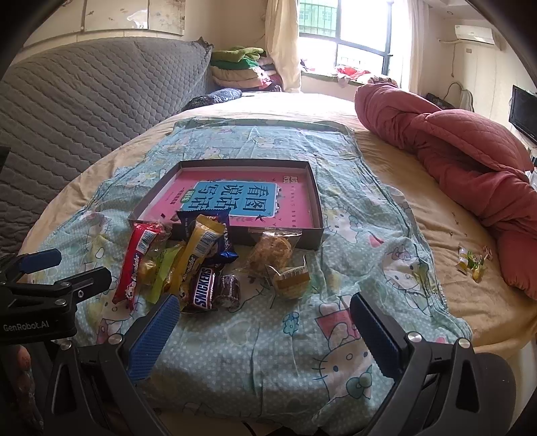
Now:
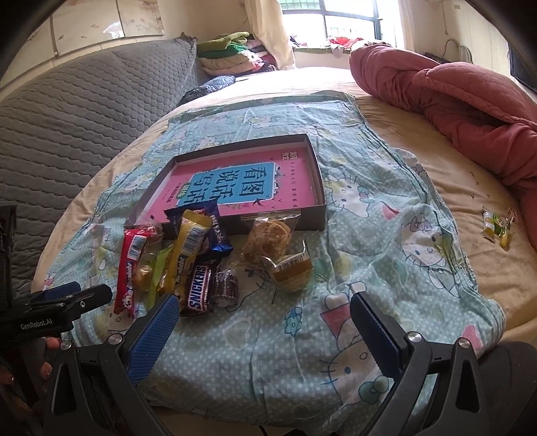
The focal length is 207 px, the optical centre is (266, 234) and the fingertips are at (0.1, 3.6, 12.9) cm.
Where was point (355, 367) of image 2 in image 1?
[342, 366]
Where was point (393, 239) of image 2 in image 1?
[376, 264]
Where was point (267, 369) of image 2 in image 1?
[267, 363]
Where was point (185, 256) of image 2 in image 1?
[196, 256]
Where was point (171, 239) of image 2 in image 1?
[176, 239]
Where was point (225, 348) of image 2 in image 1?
[226, 344]
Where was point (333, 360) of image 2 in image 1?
[324, 358]
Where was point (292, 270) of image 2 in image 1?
[293, 280]
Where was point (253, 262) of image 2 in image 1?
[256, 270]
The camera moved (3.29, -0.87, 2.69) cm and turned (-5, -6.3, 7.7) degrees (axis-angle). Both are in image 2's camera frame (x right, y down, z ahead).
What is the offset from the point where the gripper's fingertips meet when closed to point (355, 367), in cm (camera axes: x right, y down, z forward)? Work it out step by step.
Match in image 1: (342, 366)
Lens distortion: large, but it has little effect on this depth
With the camera's turn undone = (342, 366) rotated by (5, 6.3, -7.7) degrees = (381, 335)
Shift in y = 335 - 367 = -32 px
Pixels from centre = 335 - 234 = 101 px
Depth = (focal length · move down - pixels from centre · move ahead) / shift = (207 · (-0.87) - 101 · 2.69) / (-32) = (-180.09 - 271.69) / (-32) = -451.78 / (-32) = 14.1 cm
Right of the camera ≈ 7.9 cm
Down from the camera ≈ 11.6 cm
Offset = (right, down, depth) - fingertips = (7.9, 11.6, 14.1) - (0.1, 3.6, 12.9) = (7.8, 8.0, 1.2) cm
Between the fingers? no
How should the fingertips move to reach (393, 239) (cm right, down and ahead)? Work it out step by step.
Match in image 1: (376, 264)
Lens distortion: too large to triangulate
Depth ≈ 20.1 cm
Right of the camera ≈ 14.3 cm
Down from the camera ≈ 0.5 cm
Offset = (right, down, depth) - fingertips = (14.3, 0.5, 20.1) - (0.1, 3.6, 12.9) = (14.2, -3.1, 7.2) cm
Between the fingers? no
